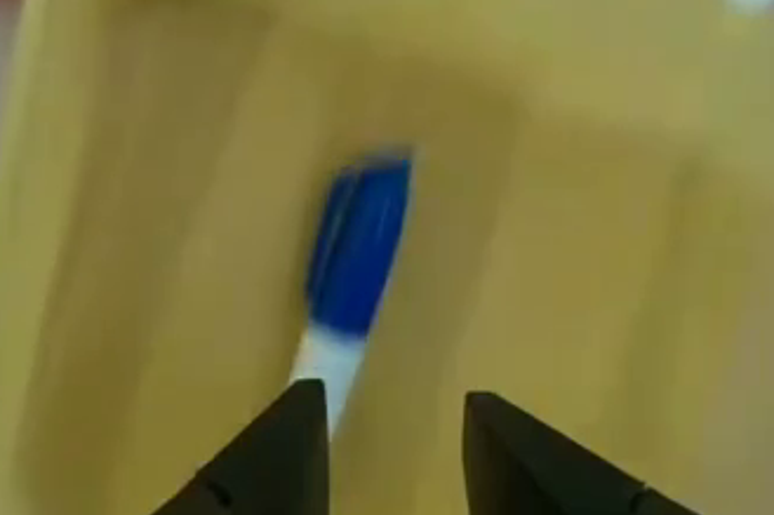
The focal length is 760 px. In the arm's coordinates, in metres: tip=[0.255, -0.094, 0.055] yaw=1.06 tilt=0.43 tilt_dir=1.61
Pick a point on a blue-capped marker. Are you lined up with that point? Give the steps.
Blue-capped marker: at (361, 224)
Spot straight below the gripper: (306, 361)
Gap right in the image ~ 0.010 m
Gap up in the image ~ 0.026 m
Image right, in the arm's axes = (cos(yaw), sin(yaw)) = (cos(1.06), sin(1.06)) = (0.489, 0.872)
Image up, in the arm's axes = (-sin(yaw), cos(yaw)) = (-0.872, 0.489)
Move = gap right * image right + gap up * image up = 0.010 * (0.489, 0.872) + 0.026 * (-0.872, 0.489) = (-0.018, 0.021) m
Target = tip + move = (0.255, -0.094) + (-0.018, 0.021) = (0.237, -0.073) m
Length of the move = sqrt((-0.018)**2 + 0.021**2) = 0.028 m
Lined up (within 0.02 m)? 0.028 >= 0.02, so no
